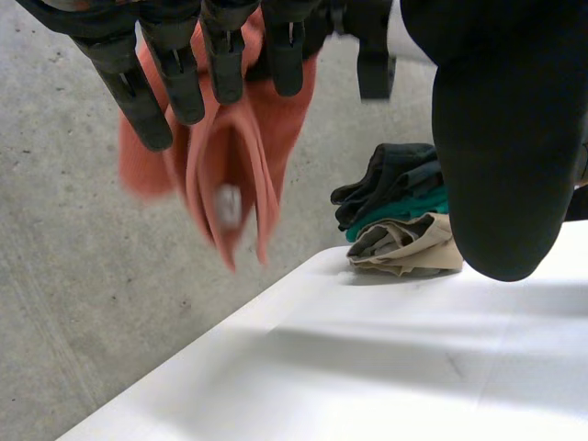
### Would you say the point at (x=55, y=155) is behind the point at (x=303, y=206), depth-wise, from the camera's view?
No.

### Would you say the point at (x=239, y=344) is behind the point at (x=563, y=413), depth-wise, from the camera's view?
Yes.

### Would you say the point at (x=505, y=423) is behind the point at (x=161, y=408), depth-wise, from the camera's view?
No.

